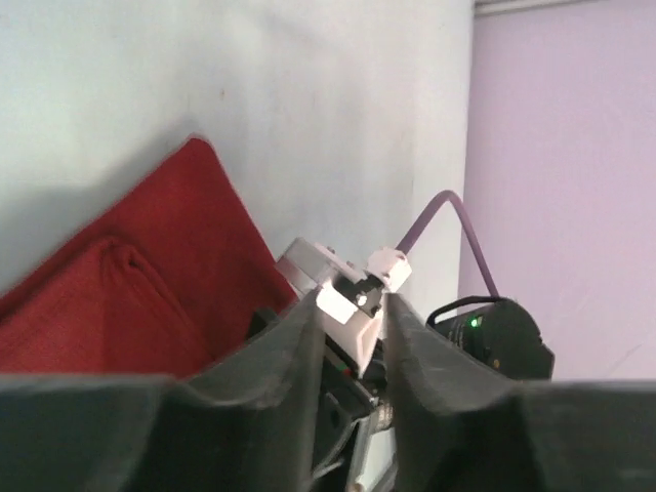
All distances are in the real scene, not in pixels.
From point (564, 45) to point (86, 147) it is 29.7 inches.
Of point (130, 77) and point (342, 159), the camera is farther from point (342, 159).
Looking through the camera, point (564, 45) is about 27.6 inches away.
